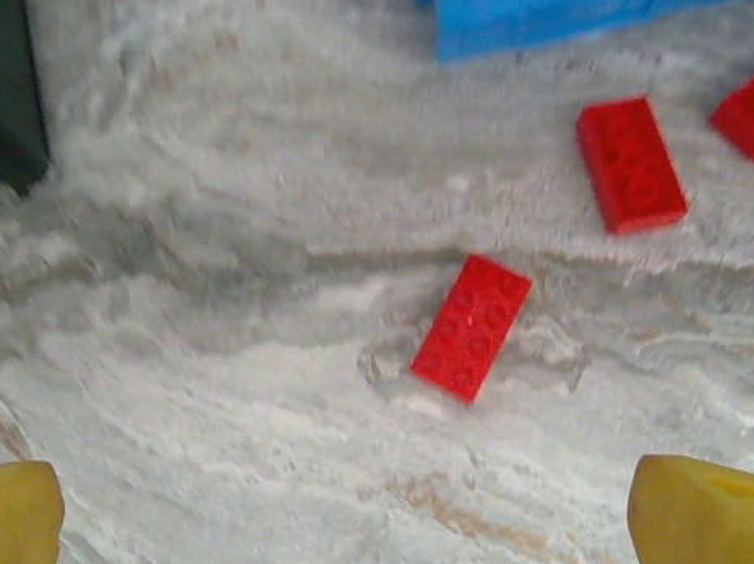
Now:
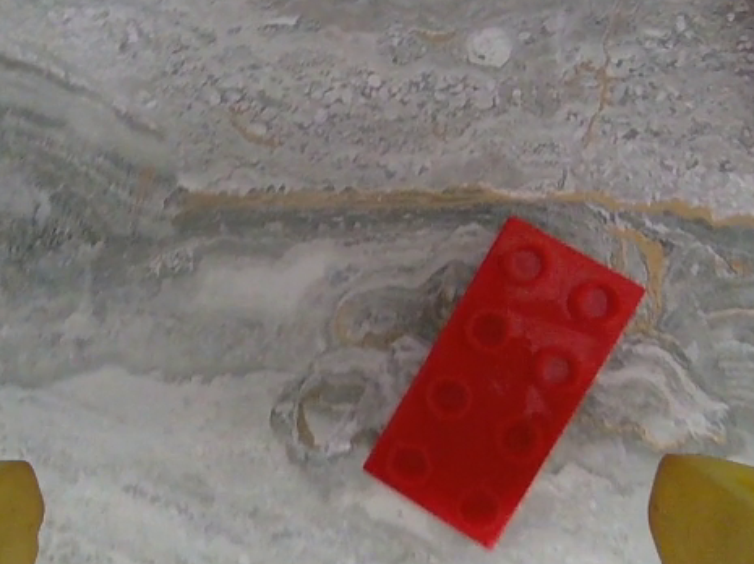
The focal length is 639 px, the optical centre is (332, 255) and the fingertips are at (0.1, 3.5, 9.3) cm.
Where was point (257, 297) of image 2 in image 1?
[348, 303]
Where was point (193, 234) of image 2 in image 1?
[314, 274]
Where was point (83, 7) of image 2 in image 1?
[256, 167]
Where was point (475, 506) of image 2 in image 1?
[462, 376]
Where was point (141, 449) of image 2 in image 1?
[288, 383]
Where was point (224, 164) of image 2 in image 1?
[330, 240]
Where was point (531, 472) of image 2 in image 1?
[488, 362]
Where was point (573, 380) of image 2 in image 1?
[503, 319]
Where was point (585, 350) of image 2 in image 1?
[508, 307]
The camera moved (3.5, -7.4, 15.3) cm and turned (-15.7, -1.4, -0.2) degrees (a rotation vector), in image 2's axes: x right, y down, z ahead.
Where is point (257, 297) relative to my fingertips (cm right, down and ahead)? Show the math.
Match in image 1: (348, 303)
Lens distortion: small
Without the rotation = (348, 303) rotated by (15.7, 1.4, 0.2) degrees = (364, 126)
Parallax in y = 126 - 297 = -171 px
Pixels from centre = 126 - 255 = -129 px
Depth = (focal length * move down - pixels from centre * move ahead) / parallax = (639 * (-7.4) - (-129) * 15.3) / (-171) = (-4728.6 - (-1973.7)) / (-171) = -2754.9 / (-171) = 16.1 cm
Right of the camera = (x - centre x) * depth / focal length = (257 - 332) * 16.1 / 639 = -1.9 cm
Down from the camera = (y - centre y) * depth / focal length = (297 - 255) * 16.1 / 639 = 1.1 cm
From the fingertips = (right, down, depth) - fingertips = (-1.9, 1.1, 16.1) - (0.1, 3.5, 9.3) = (-2.0, -2.4, 6.8) cm
Would closing now pinch that exact spot? no
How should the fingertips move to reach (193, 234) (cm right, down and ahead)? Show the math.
Match in image 1: (314, 274)
Lens distortion: small
Without the rotation = (314, 274) rotated by (15.7, 1.4, 0.2) degrees = (330, 96)
Parallax in y = 96 - 234 = -138 px
Pixels from centre = 96 - 255 = -159 px
Depth = (focal length * move down - pixels from centre * move ahead) / parallax = (639 * (-7.4) - (-159) * 15.3) / (-138) = (-4728.6 - (-2432.7)) / (-138) = -2295.9 / (-138) = 16.6 cm
Right of the camera = (x - centre x) * depth / focal length = (193 - 332) * 16.6 / 639 = -3.6 cm
Down from the camera = (y - centre y) * depth / focal length = (234 - 255) * 16.6 / 639 = -0.5 cm
From the fingertips = (right, down, depth) - fingertips = (-3.6, -0.5, 16.6) - (0.1, 3.5, 9.3) = (-3.7, -4.0, 7.3) cm
Would closing now pinch that exact spot? no
